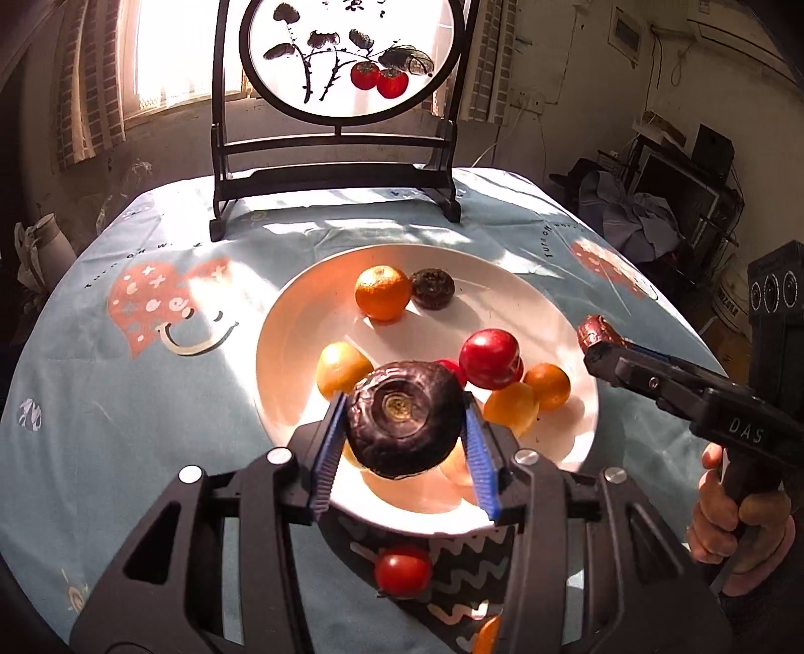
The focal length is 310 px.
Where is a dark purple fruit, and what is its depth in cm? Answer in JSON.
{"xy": [405, 427], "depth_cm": 10.0}
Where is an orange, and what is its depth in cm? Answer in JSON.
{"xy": [382, 293], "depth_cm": 23.7}
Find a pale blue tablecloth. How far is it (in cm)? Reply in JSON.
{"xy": [151, 402], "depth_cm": 16.8}
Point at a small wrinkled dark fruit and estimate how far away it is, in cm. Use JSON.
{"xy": [433, 288], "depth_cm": 27.1}
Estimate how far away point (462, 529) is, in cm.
12.4
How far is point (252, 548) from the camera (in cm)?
4.3
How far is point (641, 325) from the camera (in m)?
0.305
